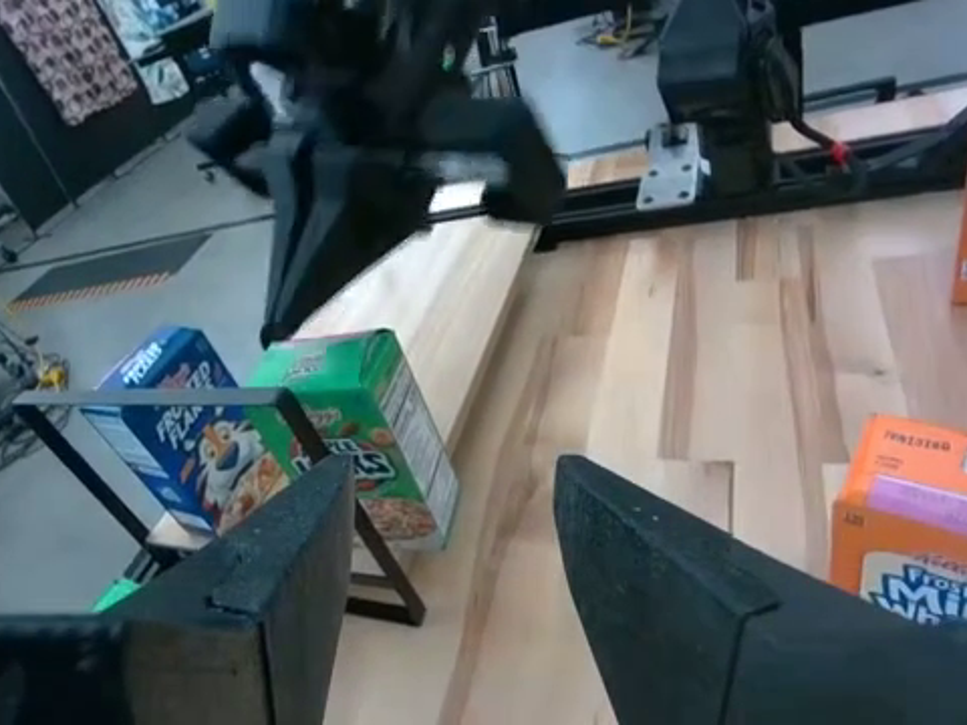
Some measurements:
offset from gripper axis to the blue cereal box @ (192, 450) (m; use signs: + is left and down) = [0.131, 0.121]
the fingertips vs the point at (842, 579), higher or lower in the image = higher
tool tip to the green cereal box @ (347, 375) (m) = 0.182
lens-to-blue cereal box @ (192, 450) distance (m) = 0.384
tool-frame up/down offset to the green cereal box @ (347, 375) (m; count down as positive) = 0.046
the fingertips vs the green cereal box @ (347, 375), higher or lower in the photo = lower
